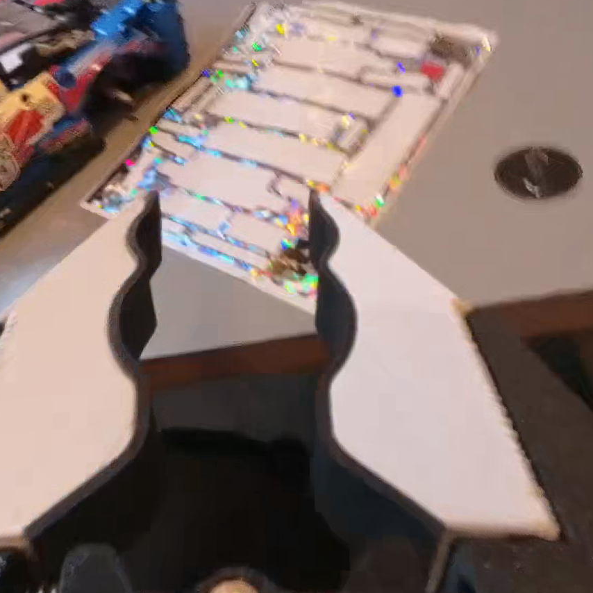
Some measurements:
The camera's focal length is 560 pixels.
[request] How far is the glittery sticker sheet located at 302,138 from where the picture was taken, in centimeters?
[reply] 30.0
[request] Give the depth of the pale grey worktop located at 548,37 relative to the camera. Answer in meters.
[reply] 0.307
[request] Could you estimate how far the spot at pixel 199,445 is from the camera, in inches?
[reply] 15.1
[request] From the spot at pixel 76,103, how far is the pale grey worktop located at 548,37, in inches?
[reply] 10.4
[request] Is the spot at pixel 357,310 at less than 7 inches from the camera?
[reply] Yes
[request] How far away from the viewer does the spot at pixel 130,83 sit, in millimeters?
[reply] 355
